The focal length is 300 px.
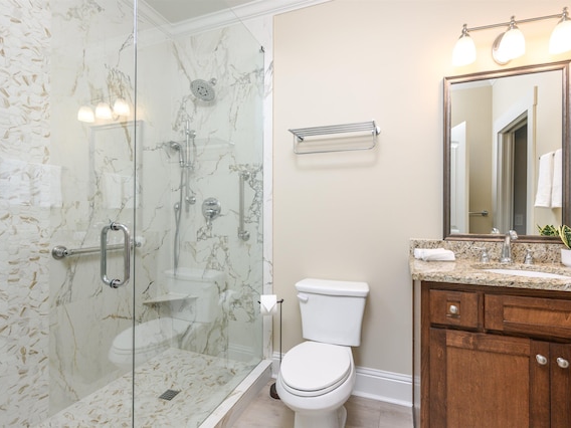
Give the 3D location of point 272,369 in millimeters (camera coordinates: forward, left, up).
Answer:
(2124, 85, -1113)

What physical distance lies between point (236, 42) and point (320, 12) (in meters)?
0.61

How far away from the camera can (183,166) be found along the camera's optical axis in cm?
188

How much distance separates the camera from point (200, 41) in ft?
6.18

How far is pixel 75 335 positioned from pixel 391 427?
1789mm

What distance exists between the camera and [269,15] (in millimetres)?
2154

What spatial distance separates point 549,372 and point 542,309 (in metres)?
0.24

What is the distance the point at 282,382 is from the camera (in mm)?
1371

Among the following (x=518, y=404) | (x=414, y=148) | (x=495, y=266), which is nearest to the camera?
(x=518, y=404)

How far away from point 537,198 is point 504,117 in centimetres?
49

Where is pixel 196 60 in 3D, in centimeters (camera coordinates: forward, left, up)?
(189, 56, 97)

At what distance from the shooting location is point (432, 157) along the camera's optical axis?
1.74m

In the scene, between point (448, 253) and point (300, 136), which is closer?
point (448, 253)

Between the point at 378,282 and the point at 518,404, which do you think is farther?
the point at 378,282

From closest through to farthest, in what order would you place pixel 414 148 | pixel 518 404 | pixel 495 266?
pixel 518 404
pixel 495 266
pixel 414 148

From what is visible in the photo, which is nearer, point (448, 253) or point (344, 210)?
point (448, 253)

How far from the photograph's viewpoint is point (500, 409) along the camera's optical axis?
3.78ft

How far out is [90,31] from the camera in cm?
170

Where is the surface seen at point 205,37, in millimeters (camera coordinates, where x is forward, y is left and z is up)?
(1892, 500, 1115)

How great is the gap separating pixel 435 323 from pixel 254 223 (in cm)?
131

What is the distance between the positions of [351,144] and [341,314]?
1080 mm

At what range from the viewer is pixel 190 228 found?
74.9 inches

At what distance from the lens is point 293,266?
2088 mm
